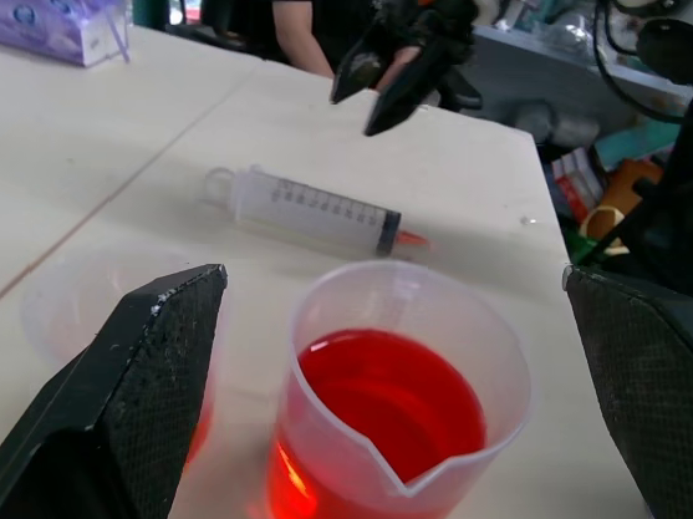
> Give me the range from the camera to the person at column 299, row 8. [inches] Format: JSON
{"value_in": 39.0}
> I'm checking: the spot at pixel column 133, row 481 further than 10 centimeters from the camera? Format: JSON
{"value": false}
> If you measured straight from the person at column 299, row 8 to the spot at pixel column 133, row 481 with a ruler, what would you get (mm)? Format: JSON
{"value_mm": 1077}
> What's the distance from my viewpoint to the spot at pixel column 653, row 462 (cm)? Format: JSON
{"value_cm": 7.2}
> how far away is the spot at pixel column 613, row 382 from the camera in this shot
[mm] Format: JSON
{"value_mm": 83}
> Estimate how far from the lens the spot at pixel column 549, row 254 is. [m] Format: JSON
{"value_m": 0.444}
